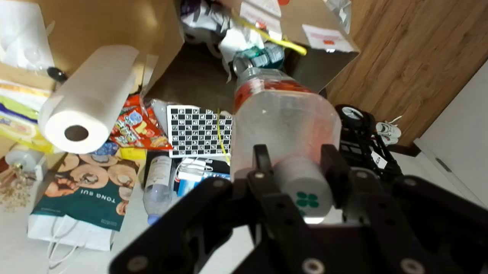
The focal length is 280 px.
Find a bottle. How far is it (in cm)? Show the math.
Location: (160, 182)
Edge pixels: (145, 187), (173, 192)
Size in the image = sqrt((173 - 145)^2 + (192 - 187)^2) = 28 px
True size: about 8.2 cm
Distance from the camera = focal length * true size / size in the image = 280 * 8.2 / 28 = 82.0 cm
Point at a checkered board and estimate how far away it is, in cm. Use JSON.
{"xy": [192, 120], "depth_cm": 82.2}
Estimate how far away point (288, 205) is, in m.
0.098
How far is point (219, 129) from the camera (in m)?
0.859
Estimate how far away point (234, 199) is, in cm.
11.7
